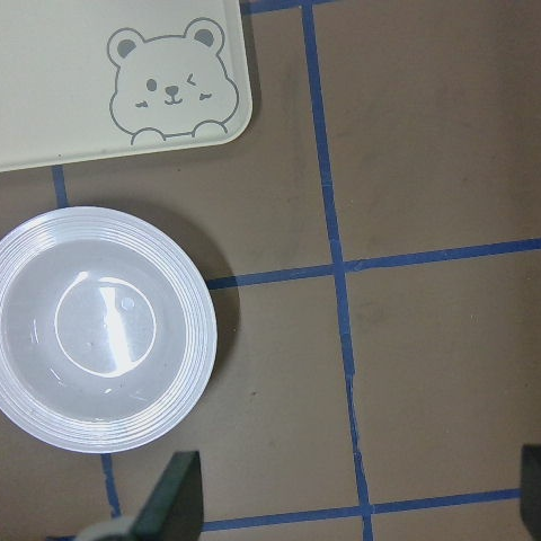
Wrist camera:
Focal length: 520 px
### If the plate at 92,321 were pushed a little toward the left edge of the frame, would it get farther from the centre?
Yes.

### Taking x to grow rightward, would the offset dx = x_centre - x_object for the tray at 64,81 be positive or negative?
Positive.

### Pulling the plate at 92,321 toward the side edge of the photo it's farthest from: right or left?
Right.

